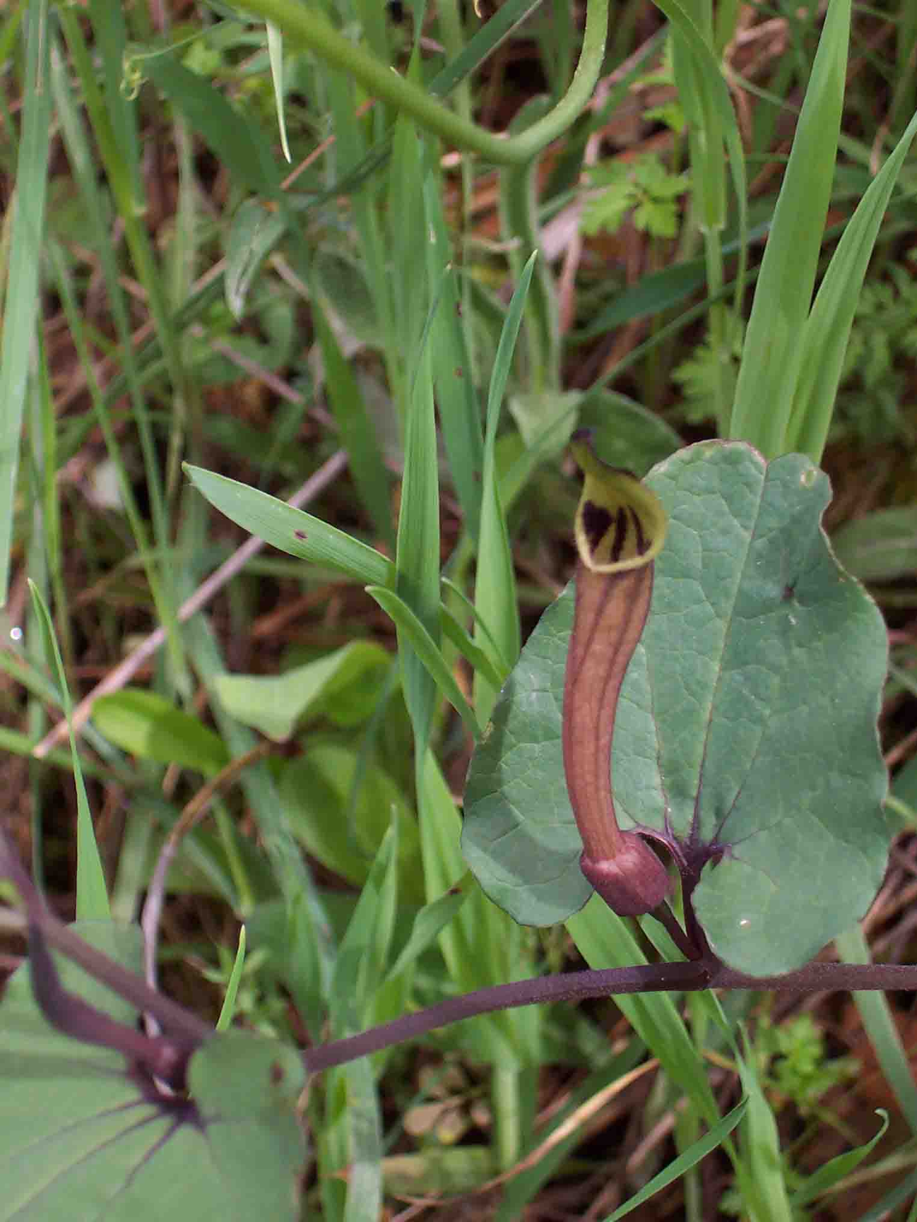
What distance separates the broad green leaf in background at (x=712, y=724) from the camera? 0.163 meters
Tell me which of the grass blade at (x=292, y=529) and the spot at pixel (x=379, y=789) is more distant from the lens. the spot at pixel (x=379, y=789)
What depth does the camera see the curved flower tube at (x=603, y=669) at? 0.140 meters
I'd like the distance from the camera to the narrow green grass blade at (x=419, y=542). 0.181 meters
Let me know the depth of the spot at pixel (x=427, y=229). 0.195 meters
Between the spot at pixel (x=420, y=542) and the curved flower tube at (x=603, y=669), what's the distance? 0.046 meters
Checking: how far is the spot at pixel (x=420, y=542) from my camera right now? 0.181 meters
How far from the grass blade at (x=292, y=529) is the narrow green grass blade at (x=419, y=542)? 0.014 meters
